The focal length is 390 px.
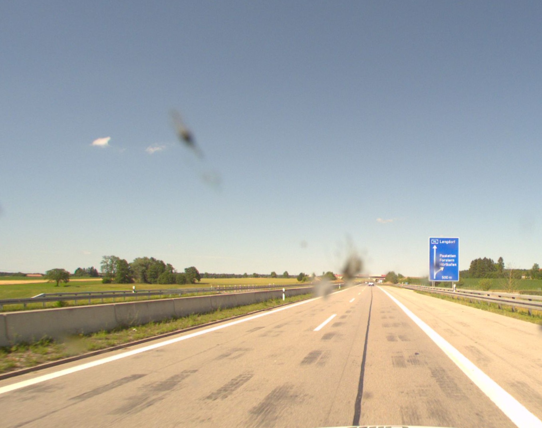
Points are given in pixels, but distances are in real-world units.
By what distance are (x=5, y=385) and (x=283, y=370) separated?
4.35 meters

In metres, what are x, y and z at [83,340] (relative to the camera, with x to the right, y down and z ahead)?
(-4.59, 3.25, 11.01)

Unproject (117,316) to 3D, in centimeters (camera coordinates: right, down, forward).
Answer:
(-459, 321, 1333)

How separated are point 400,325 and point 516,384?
27.0 feet

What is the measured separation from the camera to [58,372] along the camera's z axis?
25.7ft

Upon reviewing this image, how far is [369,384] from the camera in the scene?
17.6ft

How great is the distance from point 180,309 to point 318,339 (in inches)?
329

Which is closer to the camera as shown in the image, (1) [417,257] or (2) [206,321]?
(2) [206,321]

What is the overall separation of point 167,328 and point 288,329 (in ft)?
13.0

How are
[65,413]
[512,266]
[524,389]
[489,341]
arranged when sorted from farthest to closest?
[512,266] > [489,341] > [65,413] > [524,389]

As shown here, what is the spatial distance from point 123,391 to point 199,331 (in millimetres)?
7738

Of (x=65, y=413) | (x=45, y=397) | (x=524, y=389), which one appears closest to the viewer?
(x=524, y=389)

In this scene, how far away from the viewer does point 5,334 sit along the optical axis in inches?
388

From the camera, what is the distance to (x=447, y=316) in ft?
48.7

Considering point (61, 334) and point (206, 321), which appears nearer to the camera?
point (61, 334)

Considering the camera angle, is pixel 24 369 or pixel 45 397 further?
pixel 24 369

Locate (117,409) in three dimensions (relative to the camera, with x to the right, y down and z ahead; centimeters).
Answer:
(-191, 249, 531)

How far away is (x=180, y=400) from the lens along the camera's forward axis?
5.34m

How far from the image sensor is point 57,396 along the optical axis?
6119 millimetres

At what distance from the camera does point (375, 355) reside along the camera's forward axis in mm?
7637

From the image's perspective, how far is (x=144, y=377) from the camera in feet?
22.6

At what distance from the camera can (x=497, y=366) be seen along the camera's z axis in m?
5.78

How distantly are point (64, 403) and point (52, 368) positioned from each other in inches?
132
